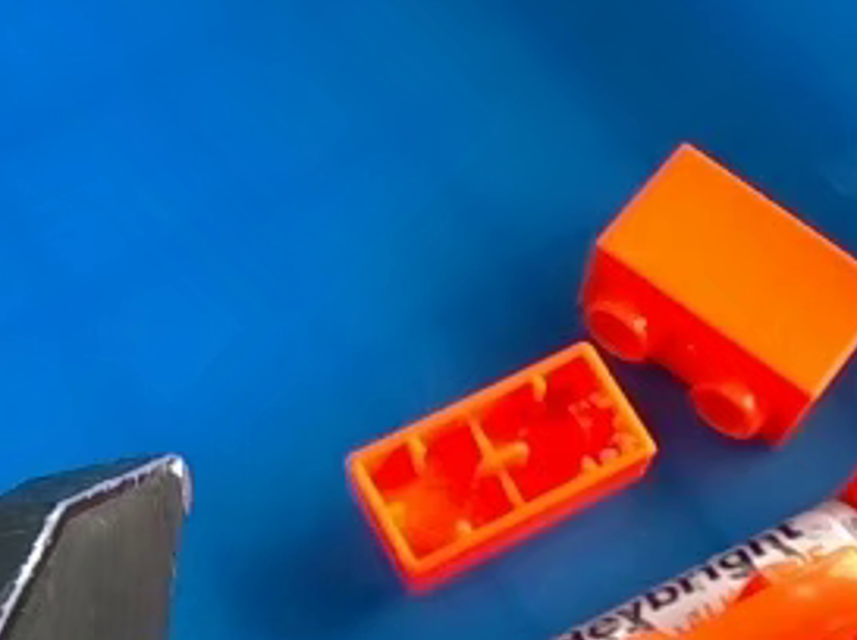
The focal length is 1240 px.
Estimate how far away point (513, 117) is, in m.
0.190
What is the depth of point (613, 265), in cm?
15.9
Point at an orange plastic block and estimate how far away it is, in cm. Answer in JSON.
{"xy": [707, 287], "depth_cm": 15.6}
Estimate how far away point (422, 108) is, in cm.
19.1
